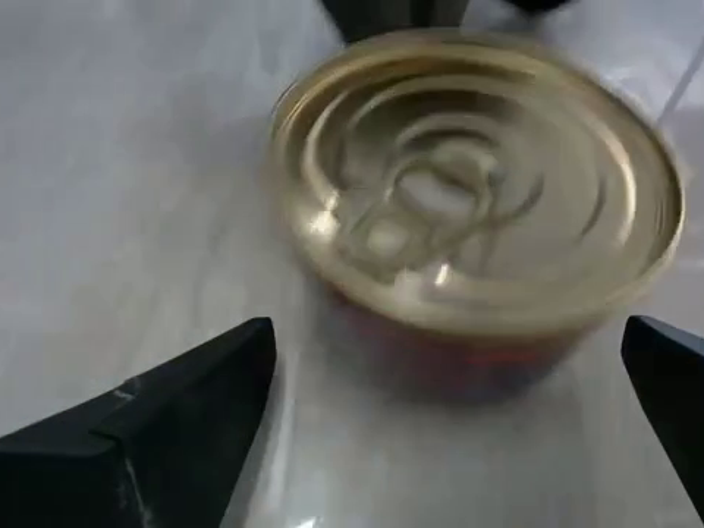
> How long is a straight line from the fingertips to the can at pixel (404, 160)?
0.045m
